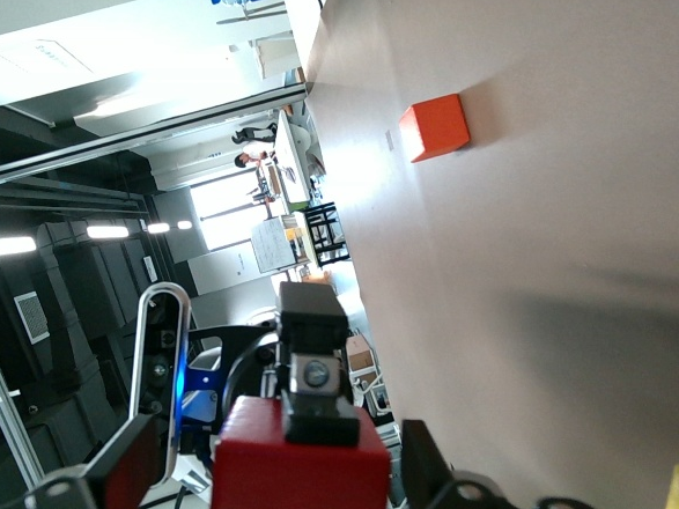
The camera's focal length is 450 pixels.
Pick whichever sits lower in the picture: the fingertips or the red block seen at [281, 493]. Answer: In the picture, the red block seen at [281, 493] appears lower than the fingertips.
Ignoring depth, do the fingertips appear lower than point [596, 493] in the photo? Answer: No.
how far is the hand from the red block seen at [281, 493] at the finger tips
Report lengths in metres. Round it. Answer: Around 0.07 m to the red block seen at [281, 493].
